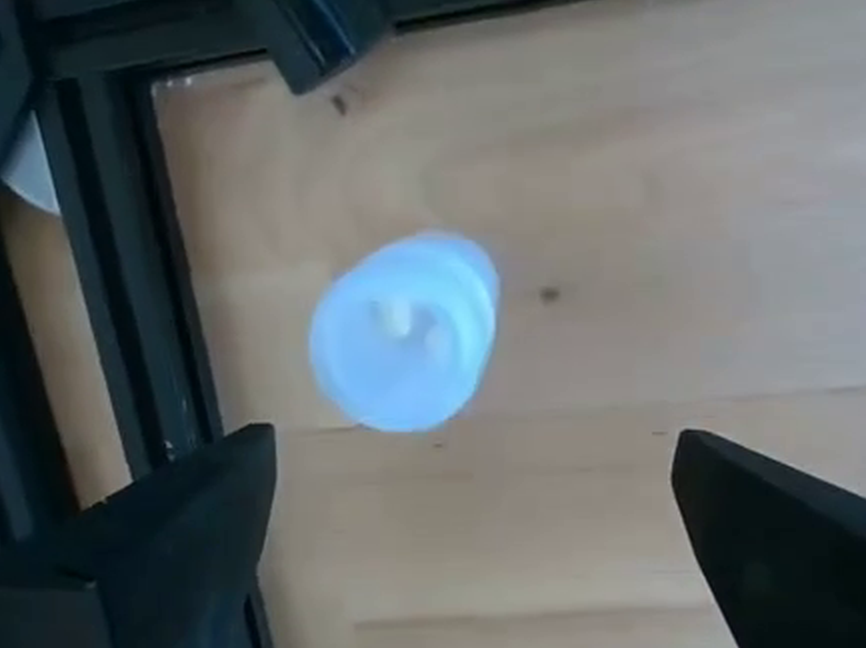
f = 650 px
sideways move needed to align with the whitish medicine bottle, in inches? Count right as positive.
-0.5
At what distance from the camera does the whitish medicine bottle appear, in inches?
4.6
